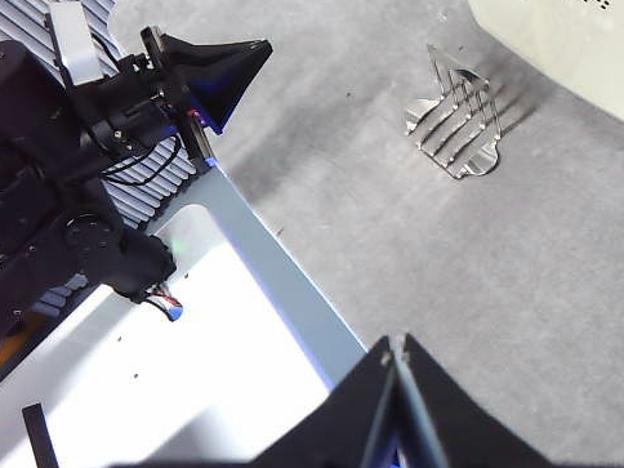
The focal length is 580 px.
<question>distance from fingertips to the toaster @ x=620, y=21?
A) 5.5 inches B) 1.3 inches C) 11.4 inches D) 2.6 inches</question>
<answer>C) 11.4 inches</answer>
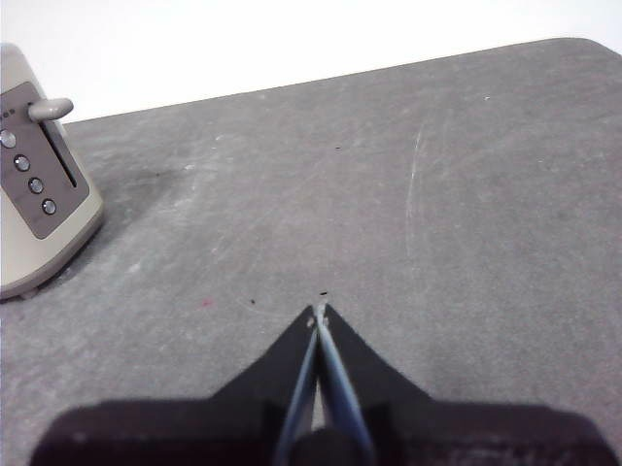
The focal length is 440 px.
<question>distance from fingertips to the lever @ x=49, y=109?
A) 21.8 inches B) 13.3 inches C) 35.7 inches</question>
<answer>B) 13.3 inches</answer>
